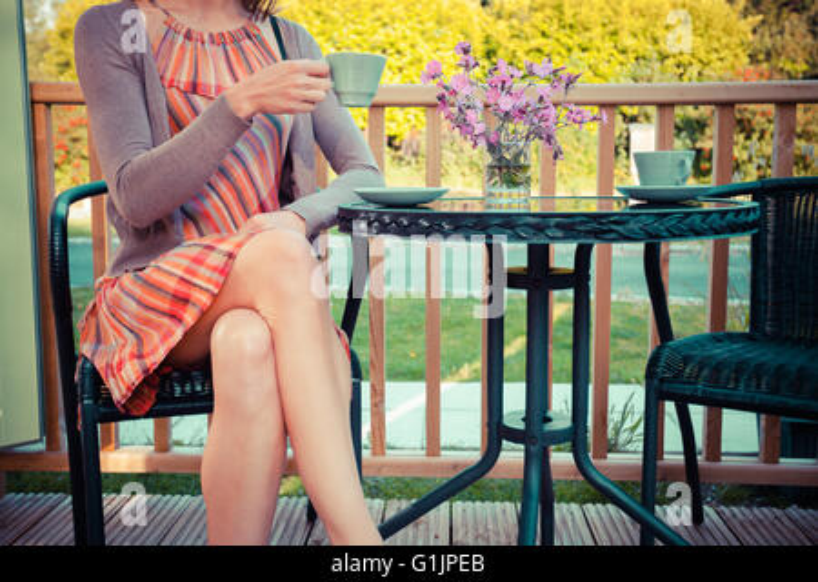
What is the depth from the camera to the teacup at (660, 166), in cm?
154.0
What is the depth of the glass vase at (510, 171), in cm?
159.7
